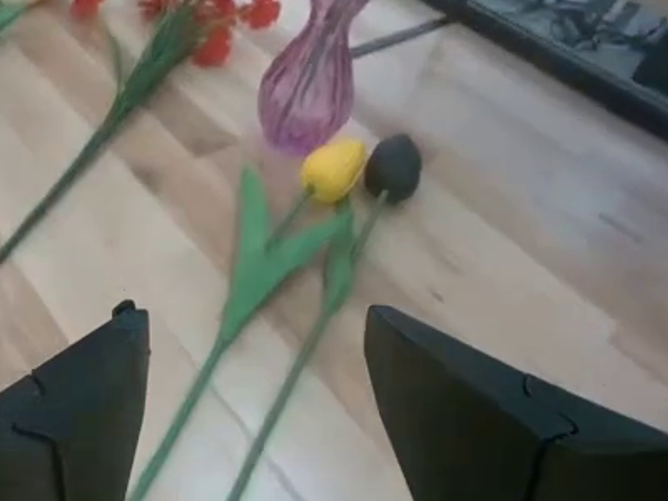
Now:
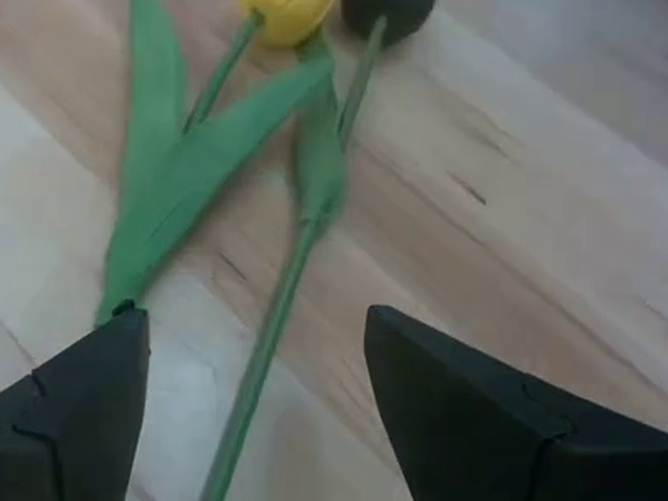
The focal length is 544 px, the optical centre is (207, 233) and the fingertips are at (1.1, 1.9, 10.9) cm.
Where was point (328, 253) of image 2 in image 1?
[340, 319]
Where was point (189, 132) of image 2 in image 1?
[269, 250]
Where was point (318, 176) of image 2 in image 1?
[337, 277]
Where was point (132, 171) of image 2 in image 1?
[238, 268]
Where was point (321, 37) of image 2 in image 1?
[348, 199]
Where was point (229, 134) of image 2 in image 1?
[290, 253]
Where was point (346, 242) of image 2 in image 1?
[352, 313]
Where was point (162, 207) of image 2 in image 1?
[252, 289]
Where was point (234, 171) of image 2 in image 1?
[291, 271]
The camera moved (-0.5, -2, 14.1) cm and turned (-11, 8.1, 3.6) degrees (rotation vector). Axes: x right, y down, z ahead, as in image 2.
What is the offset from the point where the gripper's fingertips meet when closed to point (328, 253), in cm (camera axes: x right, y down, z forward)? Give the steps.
In image 1: (340, 319)
Lens distortion: small
With the camera's turn undone = (340, 319) rotated by (11, -8.1, -3.6) degrees = (261, 207)
Shift in x = 261 − 328 = -67 px
Pixels from centre = 261 − 207 = 54 px
Depth = (focal length × move right − pixels from centre × move ahead) / shift = (544 × (-0.5) − 54 × 14.1) / (-67) = (-272 − 761.4) / (-67) = -1033.4 / (-67) = 15.4 cm
Right of the camera = (x − centre x) × depth / focal length = (328 − 207) × 15.4 / 544 = 3.4 cm
Down from the camera = (y − centre y) × depth / focal length = (253 − 233) × 15.4 / 544 = 0.6 cm
From the fingertips = (right, down, depth) − fingertips = (3.4, 0.6, 15.4) − (1.1, 1.9, 10.9) = (2.3, -1.3, 4.5) cm
Would the fingertips close on that exact spot? no
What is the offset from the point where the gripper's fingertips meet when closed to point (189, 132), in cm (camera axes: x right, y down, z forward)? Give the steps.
In image 1: (269, 250)
Lens distortion: small, but the shift is too small to rely on once the turn is undone
Estimated depth ≈ 15.1 cm
Right of the camera = (x − centre x) × depth / focal length = (189 − 207) × 15.1 / 544 = -0.5 cm
Down from the camera = (y − centre y) × depth / focal length = (132 − 233) × 15.1 / 544 = -2.8 cm
From the fingertips = (right, down, depth) − fingertips = (-0.5, -2.8, 15.1) − (1.1, 1.9, 10.9) = (-1.6, -4.7, 4.2) cm
Would the fingertips close on that exact spot? no
